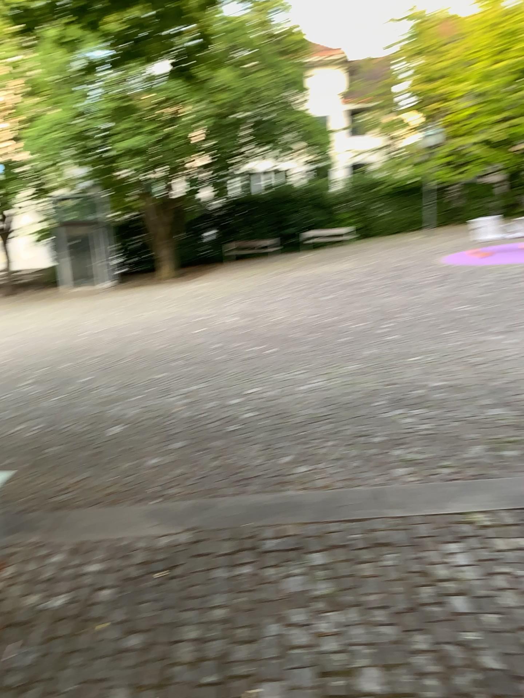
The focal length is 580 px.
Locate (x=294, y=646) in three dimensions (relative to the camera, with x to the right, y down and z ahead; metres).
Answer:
(0.11, 1.07, 2.08)

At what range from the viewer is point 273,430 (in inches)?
183

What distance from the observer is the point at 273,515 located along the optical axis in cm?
301

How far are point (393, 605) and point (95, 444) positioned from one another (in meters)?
3.23

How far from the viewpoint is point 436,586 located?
233 cm

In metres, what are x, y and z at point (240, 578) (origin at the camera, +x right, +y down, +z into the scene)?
(-0.10, 1.00, 2.51)

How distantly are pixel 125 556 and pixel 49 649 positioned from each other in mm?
619

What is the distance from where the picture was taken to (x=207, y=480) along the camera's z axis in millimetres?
3879

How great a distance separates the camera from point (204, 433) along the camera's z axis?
15.7 ft

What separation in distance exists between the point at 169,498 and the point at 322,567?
53.2 inches

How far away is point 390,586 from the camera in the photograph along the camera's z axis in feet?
7.74

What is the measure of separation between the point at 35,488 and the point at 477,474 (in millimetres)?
2921

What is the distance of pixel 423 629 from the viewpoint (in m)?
2.10

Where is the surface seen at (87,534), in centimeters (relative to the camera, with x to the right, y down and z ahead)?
(-92, 98, 304)

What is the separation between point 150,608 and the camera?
237cm

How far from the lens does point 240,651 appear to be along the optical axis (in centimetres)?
208

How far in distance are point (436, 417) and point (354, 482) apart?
1199mm
